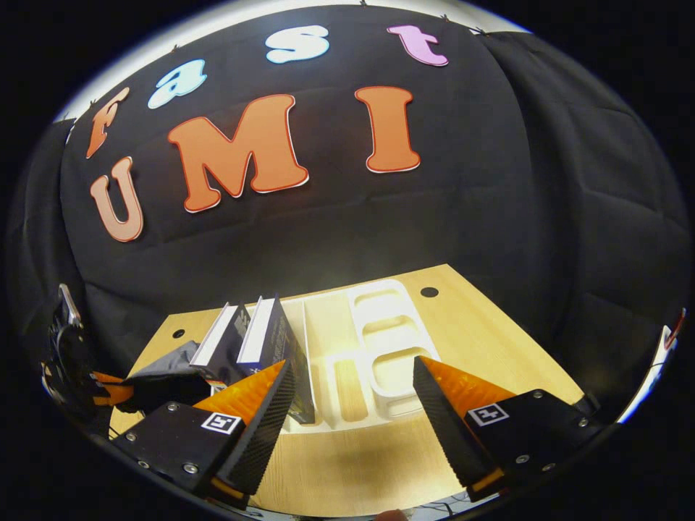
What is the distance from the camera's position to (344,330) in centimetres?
46.3

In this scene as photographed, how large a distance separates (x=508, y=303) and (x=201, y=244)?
1.29 m

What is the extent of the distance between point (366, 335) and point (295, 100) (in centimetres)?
62.2

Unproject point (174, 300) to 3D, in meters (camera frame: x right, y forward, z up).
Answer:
(-0.691, 0.723, -0.177)

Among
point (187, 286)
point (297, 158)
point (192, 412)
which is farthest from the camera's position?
point (187, 286)

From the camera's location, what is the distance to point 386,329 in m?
0.35

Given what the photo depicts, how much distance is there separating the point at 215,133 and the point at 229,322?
0.53m

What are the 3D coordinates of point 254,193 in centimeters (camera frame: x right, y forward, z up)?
(-24.9, 56.5, 20.6)

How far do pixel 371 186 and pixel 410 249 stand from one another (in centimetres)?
26.9

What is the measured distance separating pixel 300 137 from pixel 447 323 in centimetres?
64.3

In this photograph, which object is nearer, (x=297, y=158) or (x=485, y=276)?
(x=297, y=158)

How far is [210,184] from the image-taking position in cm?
51.9

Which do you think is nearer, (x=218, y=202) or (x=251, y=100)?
(x=251, y=100)

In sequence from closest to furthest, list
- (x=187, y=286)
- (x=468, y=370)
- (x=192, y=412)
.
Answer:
(x=192, y=412)
(x=468, y=370)
(x=187, y=286)

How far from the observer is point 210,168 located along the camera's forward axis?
19.46 inches

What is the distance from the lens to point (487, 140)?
21.90 inches

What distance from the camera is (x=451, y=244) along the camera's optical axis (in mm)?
747

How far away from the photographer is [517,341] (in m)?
0.39

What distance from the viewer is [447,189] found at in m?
0.64

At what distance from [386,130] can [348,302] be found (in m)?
0.50

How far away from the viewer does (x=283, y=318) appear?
14.31 inches

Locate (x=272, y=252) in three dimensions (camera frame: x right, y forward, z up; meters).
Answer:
(-0.226, 0.675, 0.027)

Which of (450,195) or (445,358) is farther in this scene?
(450,195)
